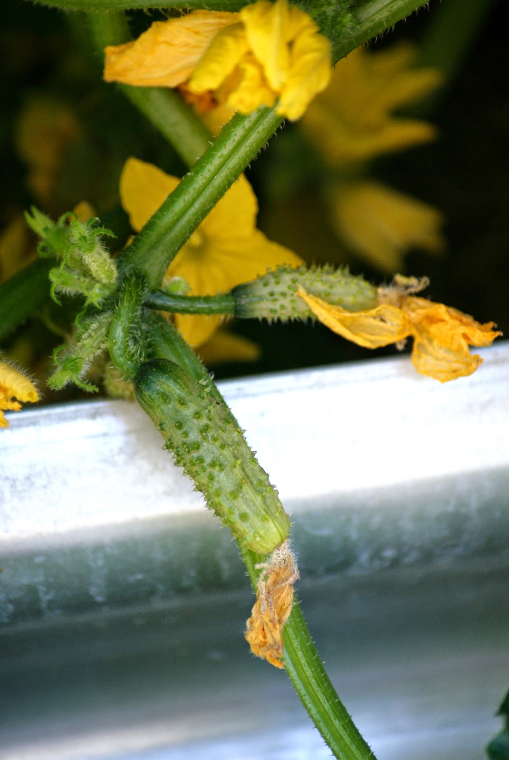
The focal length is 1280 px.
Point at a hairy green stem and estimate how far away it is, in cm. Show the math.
Position in the image: (198, 193)
Opposite edges: (138, 268), (267, 108)
Size in the image = √((267 - 138)² + (268 - 108)²) = 206 px
Actual size ≈ 4.6 cm
Distance from the camera = focal length · actual size / size in the image = 1280 · 4.6 / 206 = 28.6 cm
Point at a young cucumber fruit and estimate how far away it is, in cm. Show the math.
Position in the image: (213, 453)
Opposite edges: (148, 362), (277, 546)
Size in the image = √((277 - 148)² + (546 - 362)²) = 225 px
Actual size ≈ 4.7 cm
Distance from the camera = focal length · actual size / size in the image = 1280 · 4.7 / 225 = 26.7 cm
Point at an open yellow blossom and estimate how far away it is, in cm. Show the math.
Position in the image: (415, 323)
Opposite edges: (301, 297), (489, 344)
Size in the image = √((489 - 301)² + (344 - 297)²) = 194 px
Actual size ≈ 4.6 cm
Distance from the camera = focal length · actual size / size in the image = 1280 · 4.6 / 194 = 30.4 cm
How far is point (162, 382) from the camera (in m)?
0.269
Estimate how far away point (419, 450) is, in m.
0.315
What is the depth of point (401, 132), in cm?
39.5
